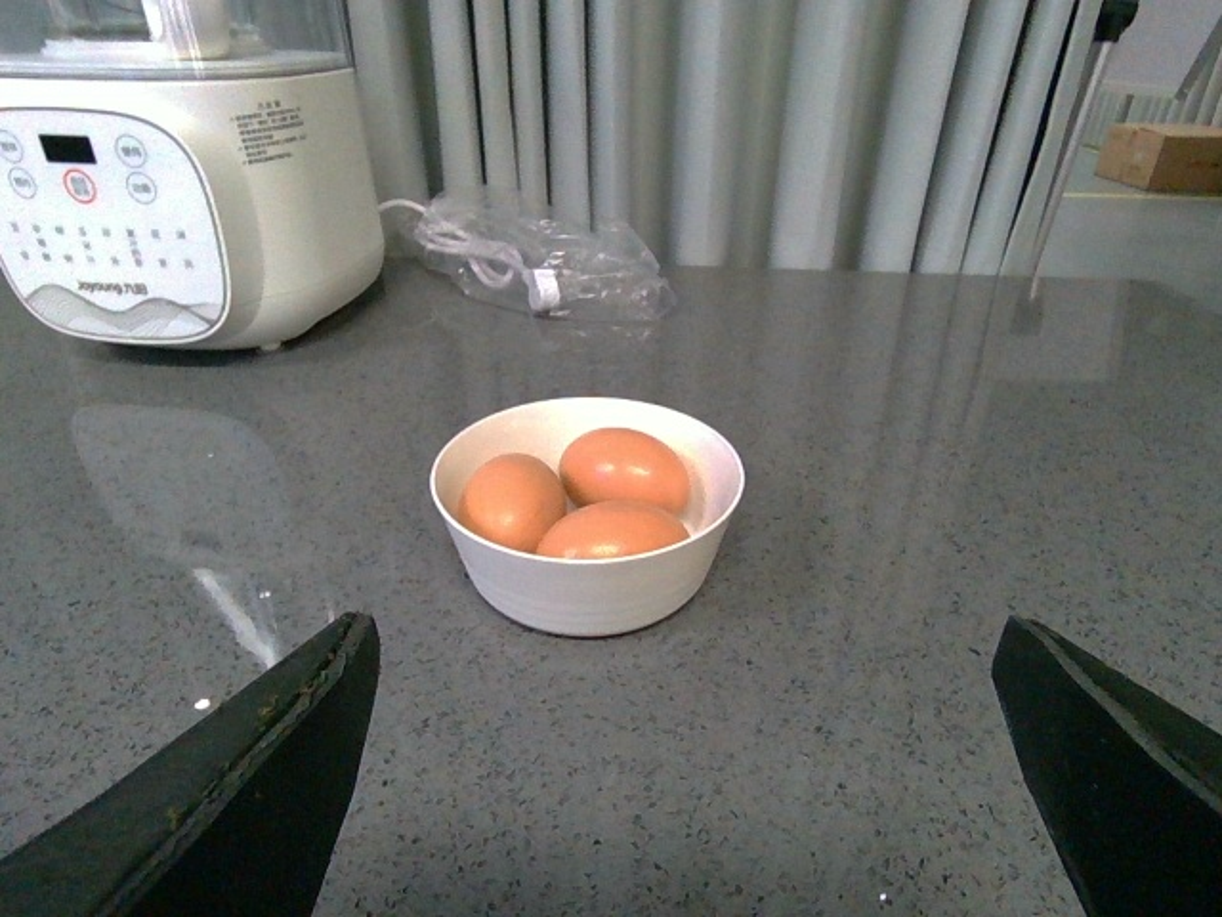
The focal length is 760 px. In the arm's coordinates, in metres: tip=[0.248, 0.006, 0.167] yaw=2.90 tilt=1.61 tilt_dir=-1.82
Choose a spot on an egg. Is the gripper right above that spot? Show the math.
Egg: pixel (604, 530)
Going straight down, the gripper lands: below the picture
Error right in the picture ≈ -0.013 m
Error up in the picture ≈ 0.143 m
Picture right, in the arm's axes = (cos(yaw), sin(yaw)) = (cos(2.90), sin(2.90)) = (-0.971, 0.239)
Picture up, in the arm's axes = (-sin(yaw), cos(yaw)) = (-0.239, -0.971)
Move = error right × picture right + error up × picture up = -0.013 × (-0.971, 0.239) + 0.143 × (-0.239, -0.971) = (-0.022, -0.142) m
Goal = tip + move = (0.248, 0.006) + (-0.022, -0.142) = (0.226, -0.136) m
Length of the move = √((-0.022)² + (-0.142)²) = 0.144 m
Lined up (within 0.02 m)? 0.144 ≥ 0.02, so no
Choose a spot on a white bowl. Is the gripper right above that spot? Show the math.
White bowl: pixel (548, 593)
Going straight down, the gripper lands: below the picture
Error right in the picture ≈ -0.031 m
Error up in the picture ≈ 0.127 m
Picture right, in the arm's axes = (cos(yaw), sin(yaw)) = (cos(2.90), sin(2.90)) = (-0.971, 0.239)
Picture up, in the arm's axes = (-sin(yaw), cos(yaw)) = (-0.239, -0.971)
Move = error right × picture right + error up × picture up = -0.031 × (-0.971, 0.239) + 0.127 × (-0.239, -0.971) = (0.000, -0.131) m
Goal = tip + move = (0.248, 0.006) + (0.000, -0.131) = (0.248, -0.125) m
Length of the move = √(0.000² + (-0.131)²) = 0.131 m
Lined up (within 0.02 m)? 0.131 ≥ 0.02, so no
